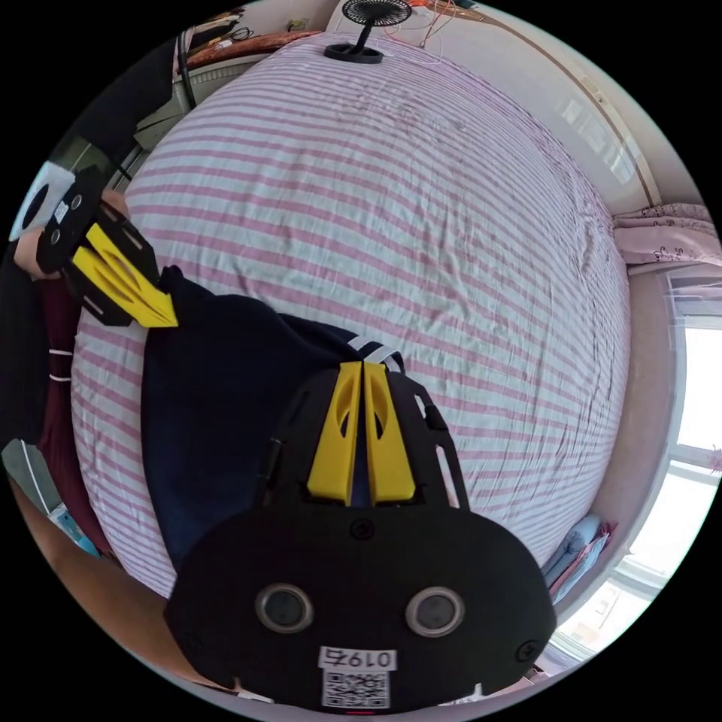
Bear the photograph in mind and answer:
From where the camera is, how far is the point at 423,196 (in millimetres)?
269

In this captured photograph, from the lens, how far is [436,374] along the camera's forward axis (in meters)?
0.289

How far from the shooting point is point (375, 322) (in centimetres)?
26.2

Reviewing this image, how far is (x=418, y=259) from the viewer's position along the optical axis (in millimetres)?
274

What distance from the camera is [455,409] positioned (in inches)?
11.73

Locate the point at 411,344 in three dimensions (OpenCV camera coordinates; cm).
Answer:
(6.4, -2.8, 27.7)

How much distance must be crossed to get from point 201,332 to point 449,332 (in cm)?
32.0

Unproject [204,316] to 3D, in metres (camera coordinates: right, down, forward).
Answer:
(-0.172, -0.054, 0.186)

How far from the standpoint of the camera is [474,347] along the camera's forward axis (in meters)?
0.305

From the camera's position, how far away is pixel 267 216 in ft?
0.708

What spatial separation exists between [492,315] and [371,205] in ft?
0.852

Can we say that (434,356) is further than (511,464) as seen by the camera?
No

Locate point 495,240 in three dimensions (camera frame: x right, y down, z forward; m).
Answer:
(0.248, -0.237, 0.310)

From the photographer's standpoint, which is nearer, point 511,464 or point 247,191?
point 247,191

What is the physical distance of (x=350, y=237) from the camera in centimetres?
24.6

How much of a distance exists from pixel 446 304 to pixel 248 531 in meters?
0.321

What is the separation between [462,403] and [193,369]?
0.361m

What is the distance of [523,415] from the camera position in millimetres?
344

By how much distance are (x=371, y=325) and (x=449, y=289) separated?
0.138 meters

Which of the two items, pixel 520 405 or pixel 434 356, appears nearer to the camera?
pixel 434 356

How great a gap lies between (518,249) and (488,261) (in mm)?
120
